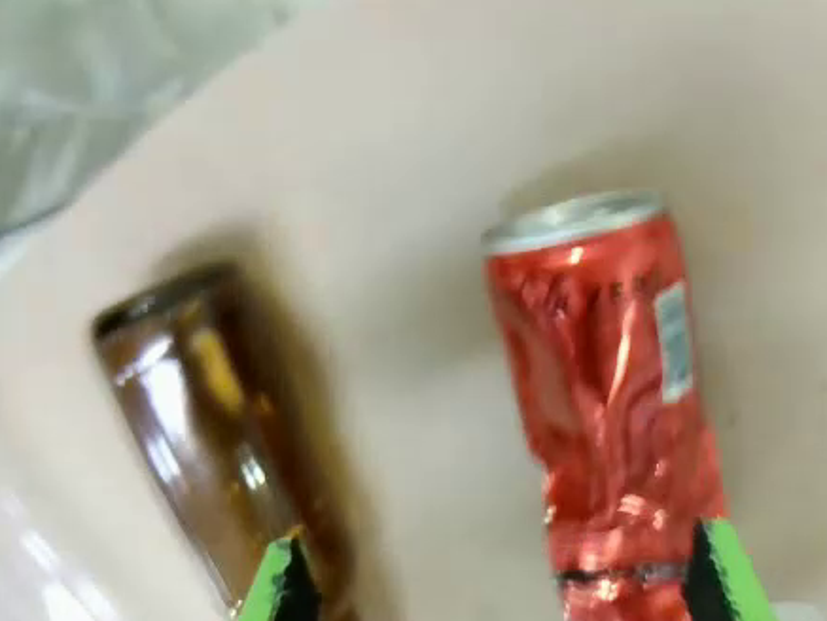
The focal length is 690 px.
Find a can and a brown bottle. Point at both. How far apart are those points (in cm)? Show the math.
Can: pixel (587, 269), depth ≈ 16.4 cm
Brown bottle: pixel (188, 362), depth ≈ 18.2 cm
Offset across the image ≈ 11.0 cm
Depth offset = 18.2 - 16.4 = 1.8 cm
Distance = sqrt(offset across the image^2 + depth offset^2) = sqrt(11.0^2 + 1.8^2) = 11.1 cm
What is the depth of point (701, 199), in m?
0.196
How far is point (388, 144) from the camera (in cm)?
19.9
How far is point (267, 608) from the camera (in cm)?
11.6
